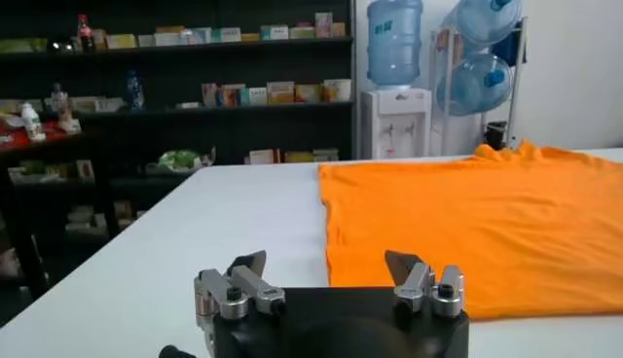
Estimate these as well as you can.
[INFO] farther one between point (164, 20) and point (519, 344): Point (164, 20).
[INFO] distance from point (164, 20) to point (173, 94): 39.4 centimeters.
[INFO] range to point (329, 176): 58.7 centimeters.
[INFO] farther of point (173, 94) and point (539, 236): Point (173, 94).
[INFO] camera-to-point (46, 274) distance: 173.5 centimeters.
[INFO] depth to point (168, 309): 27.6 centimeters.
